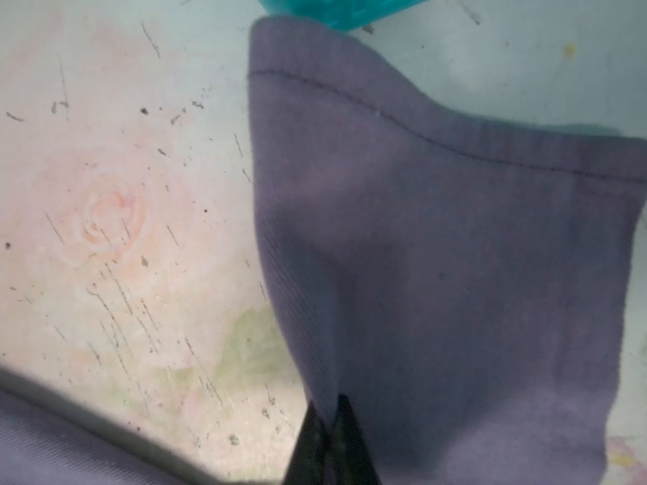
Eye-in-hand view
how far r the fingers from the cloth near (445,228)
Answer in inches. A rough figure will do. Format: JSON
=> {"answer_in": 3}
